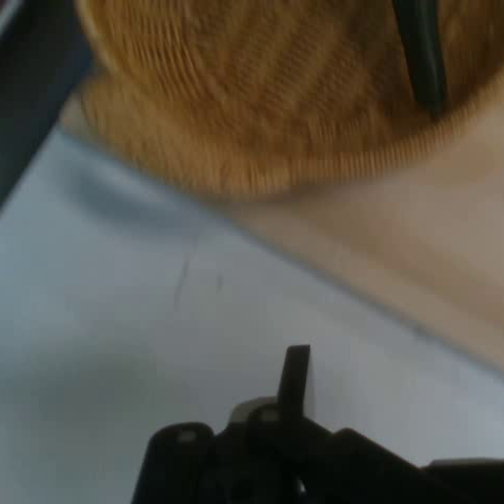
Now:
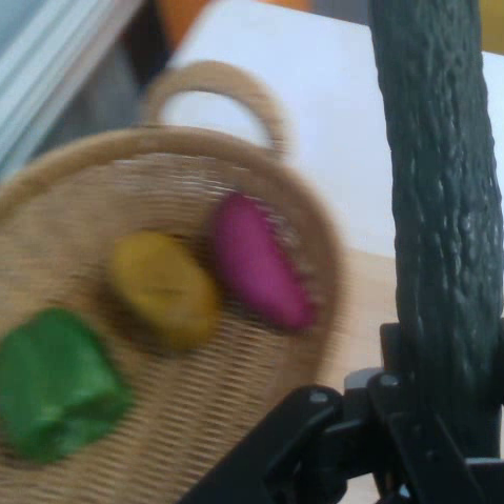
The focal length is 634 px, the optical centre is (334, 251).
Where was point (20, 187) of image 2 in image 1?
out of view
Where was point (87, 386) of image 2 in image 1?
out of view
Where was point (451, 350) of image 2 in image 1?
out of view
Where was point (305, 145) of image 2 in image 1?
out of view
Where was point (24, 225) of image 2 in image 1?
out of view
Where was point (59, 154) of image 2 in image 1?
out of view
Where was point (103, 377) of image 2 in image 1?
out of view
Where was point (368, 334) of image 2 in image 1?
out of view
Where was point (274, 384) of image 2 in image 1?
out of view
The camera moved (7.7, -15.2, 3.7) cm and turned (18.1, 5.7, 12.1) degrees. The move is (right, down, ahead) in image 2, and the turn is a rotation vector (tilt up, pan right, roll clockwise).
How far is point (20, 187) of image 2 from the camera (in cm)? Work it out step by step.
Same point in image 1: out of view, so can't triangulate
Depth ~ 43.2 cm
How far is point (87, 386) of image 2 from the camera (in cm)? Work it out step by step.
Same point in image 1: out of view, so can't triangulate
Depth ~ 36.2 cm
